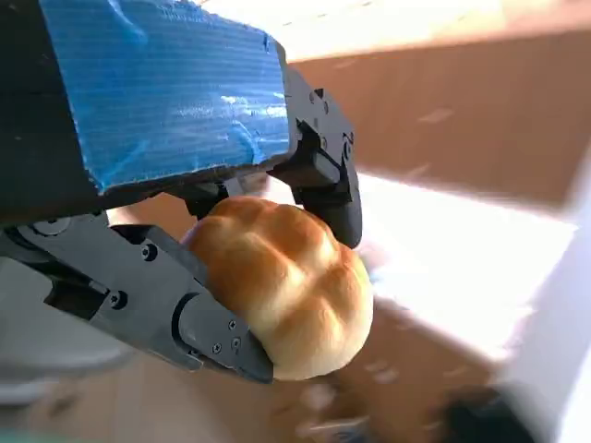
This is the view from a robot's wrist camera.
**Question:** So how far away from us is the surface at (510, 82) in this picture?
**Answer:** Roughly 166.7 centimeters

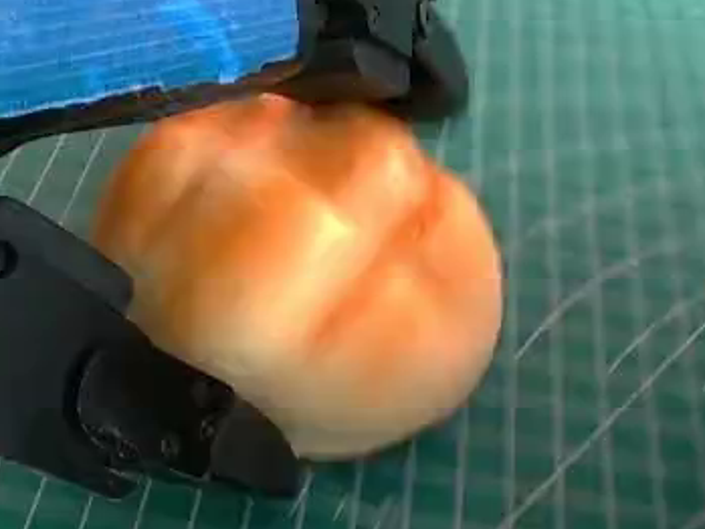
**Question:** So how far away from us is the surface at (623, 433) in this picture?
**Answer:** Roughly 16.6 centimeters

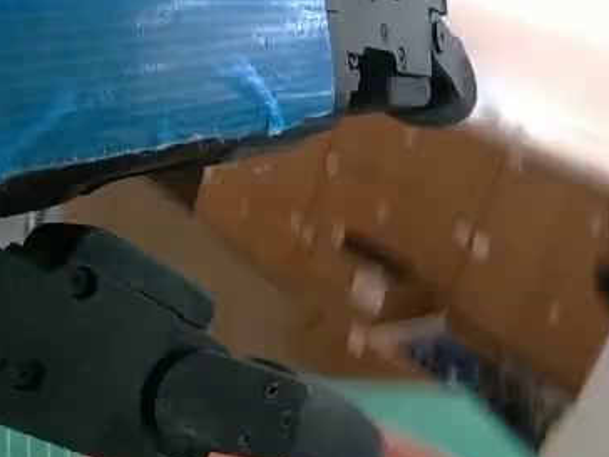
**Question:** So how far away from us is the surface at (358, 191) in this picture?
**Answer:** Roughly 202.4 centimeters

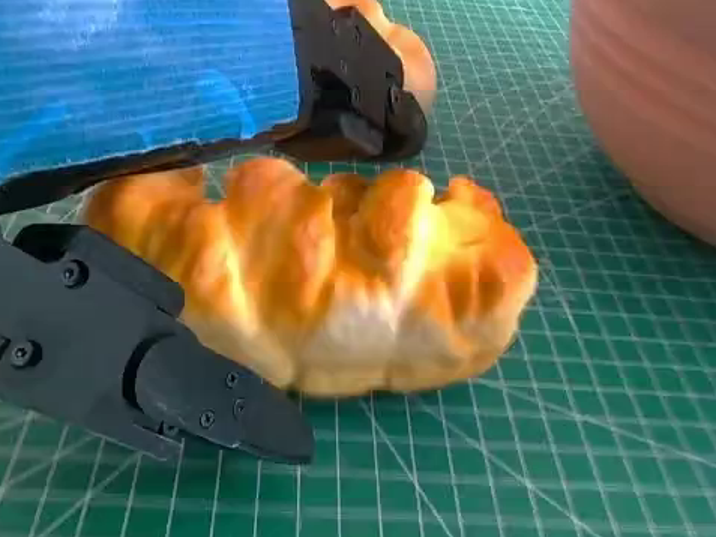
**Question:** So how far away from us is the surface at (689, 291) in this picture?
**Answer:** Roughly 20.7 centimeters

